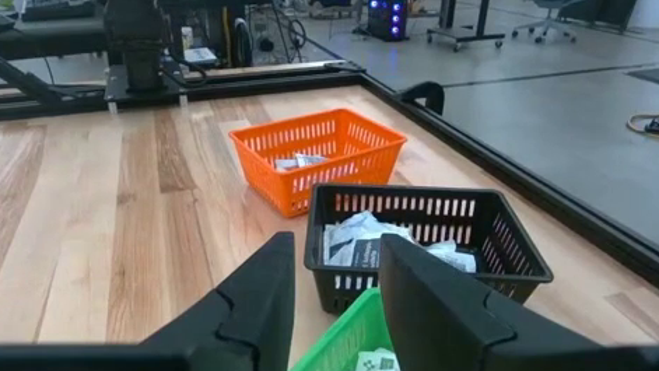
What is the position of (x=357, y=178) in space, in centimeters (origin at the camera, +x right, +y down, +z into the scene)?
(2.7, -0.7, 46.6)

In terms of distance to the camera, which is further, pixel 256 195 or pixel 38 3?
pixel 38 3

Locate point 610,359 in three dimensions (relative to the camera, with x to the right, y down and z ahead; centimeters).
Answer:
(2.4, 1.5, 4.1)

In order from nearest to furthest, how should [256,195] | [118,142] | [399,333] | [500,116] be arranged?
[399,333], [256,195], [118,142], [500,116]

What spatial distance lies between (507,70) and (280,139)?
2879 mm

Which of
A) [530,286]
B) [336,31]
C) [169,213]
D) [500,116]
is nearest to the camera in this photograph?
[530,286]

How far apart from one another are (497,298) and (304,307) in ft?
0.849

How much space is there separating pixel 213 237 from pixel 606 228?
34.5 cm

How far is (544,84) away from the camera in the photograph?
3.002 meters

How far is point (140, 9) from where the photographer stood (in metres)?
0.610

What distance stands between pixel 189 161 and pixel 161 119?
0.515ft

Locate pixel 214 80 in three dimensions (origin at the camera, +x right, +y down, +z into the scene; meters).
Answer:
(-0.197, -0.179, 0.758)

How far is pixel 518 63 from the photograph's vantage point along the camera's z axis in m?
3.171

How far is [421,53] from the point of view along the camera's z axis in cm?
327.5

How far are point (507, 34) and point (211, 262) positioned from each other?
3941mm

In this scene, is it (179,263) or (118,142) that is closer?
(179,263)

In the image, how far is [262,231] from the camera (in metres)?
0.400

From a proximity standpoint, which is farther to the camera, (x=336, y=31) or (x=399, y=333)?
(x=336, y=31)

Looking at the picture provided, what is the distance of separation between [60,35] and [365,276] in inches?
42.76

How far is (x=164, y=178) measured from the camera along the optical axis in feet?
1.548

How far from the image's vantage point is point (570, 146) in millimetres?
2168

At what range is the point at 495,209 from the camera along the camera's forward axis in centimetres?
38.5

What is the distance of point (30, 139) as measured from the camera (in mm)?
539
